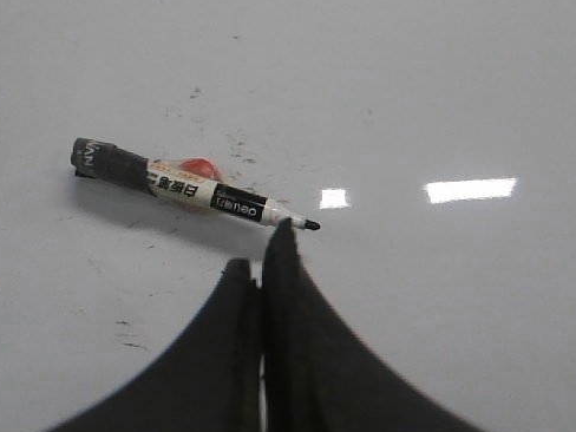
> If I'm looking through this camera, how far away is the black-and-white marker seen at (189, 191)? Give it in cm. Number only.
30.4
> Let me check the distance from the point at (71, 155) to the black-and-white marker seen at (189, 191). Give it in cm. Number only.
8.2
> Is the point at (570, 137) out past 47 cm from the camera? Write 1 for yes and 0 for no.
0
